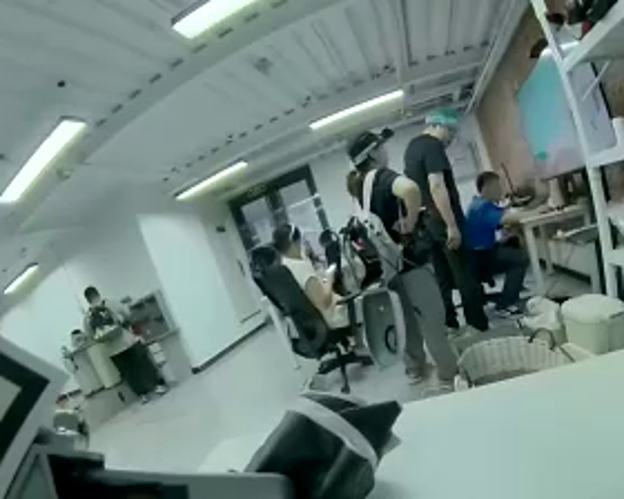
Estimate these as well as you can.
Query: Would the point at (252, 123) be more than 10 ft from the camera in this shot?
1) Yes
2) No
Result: 1
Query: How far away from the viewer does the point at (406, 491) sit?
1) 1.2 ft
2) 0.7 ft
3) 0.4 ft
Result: 2
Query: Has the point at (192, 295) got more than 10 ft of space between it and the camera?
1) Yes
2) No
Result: 1
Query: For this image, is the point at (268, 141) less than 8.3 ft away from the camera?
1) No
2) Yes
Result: 1
